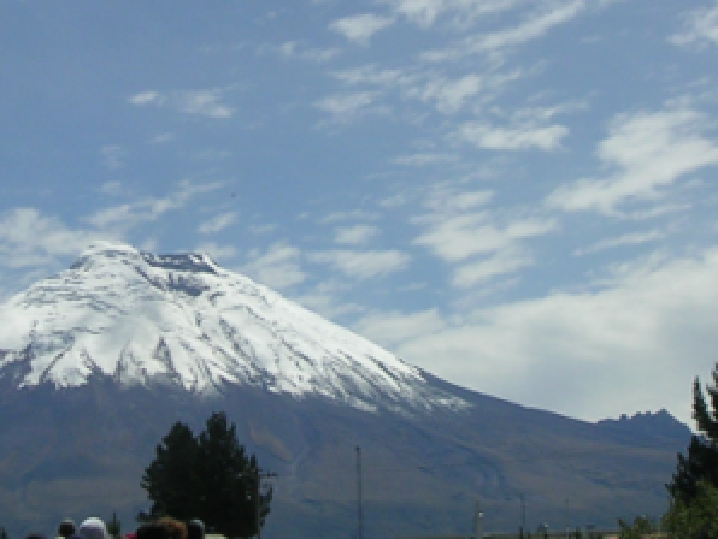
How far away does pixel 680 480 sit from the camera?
162 ft

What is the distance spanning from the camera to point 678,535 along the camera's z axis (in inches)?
497

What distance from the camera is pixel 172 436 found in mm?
58783

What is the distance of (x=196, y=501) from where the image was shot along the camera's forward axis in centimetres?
5676
